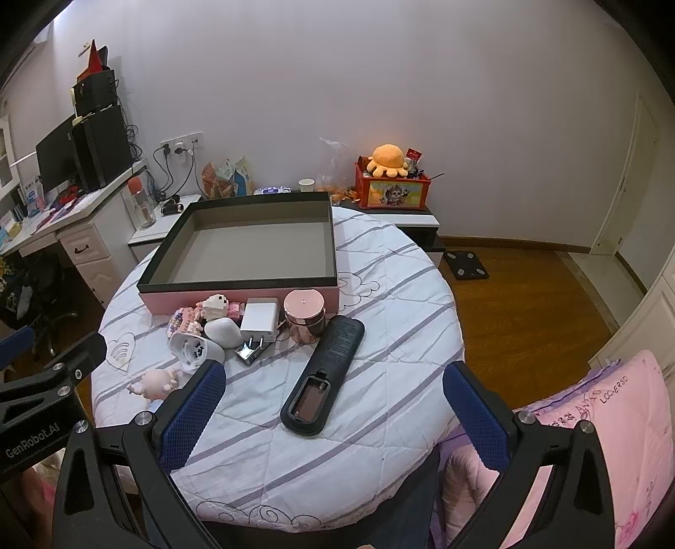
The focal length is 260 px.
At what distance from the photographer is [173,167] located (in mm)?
1022

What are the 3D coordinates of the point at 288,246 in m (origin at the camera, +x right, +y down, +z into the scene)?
(-0.069, -0.069, 0.407)

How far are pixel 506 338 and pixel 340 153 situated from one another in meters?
1.172

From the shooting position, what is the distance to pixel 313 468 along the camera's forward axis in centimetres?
19.0

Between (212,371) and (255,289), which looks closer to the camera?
(212,371)

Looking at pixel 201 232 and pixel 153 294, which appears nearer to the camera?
pixel 153 294

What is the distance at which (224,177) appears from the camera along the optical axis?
102.5 cm

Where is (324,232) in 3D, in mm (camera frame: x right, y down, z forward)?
(-14, -97, 433)

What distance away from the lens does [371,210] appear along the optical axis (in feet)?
3.561

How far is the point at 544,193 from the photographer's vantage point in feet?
4.056

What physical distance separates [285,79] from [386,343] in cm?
112.4

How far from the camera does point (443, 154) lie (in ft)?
3.631

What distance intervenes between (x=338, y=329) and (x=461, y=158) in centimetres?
129.6

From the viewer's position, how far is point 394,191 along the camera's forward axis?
103.5cm

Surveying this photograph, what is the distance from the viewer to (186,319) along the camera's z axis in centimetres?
27.3

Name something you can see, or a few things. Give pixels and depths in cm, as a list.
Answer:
- floor scale (466,264): 141.5 cm
- copper jar (304,315): 25.9 cm
- black remote (325,374): 24.8 cm
- pink box (253,291): 28.7 cm

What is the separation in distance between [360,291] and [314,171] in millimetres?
998

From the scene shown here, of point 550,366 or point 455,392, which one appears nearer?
point 455,392
